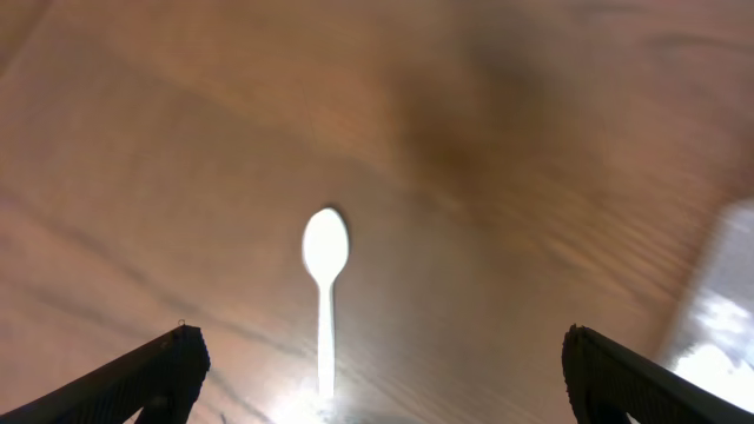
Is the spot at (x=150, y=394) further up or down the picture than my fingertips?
down
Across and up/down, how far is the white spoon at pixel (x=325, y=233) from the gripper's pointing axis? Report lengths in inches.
left by 2.0 in, down by 4.0 in
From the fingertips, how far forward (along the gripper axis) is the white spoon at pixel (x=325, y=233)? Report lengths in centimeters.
23.9 cm
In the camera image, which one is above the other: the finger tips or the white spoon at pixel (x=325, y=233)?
the white spoon at pixel (x=325, y=233)
